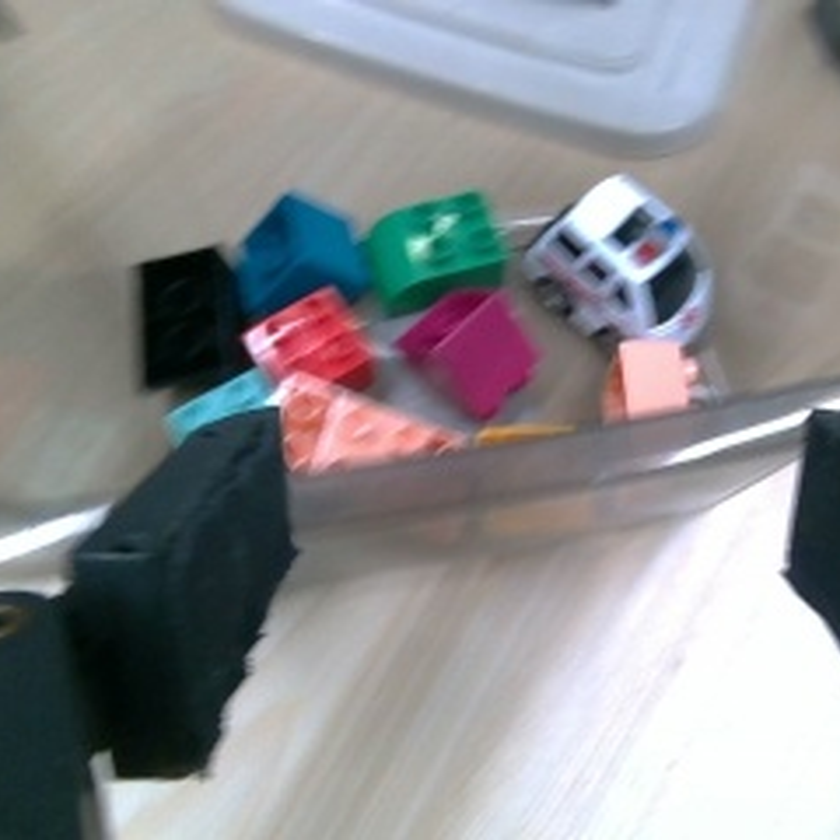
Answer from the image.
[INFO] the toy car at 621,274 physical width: 0.064 metres
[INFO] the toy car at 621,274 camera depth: 0.250 metres
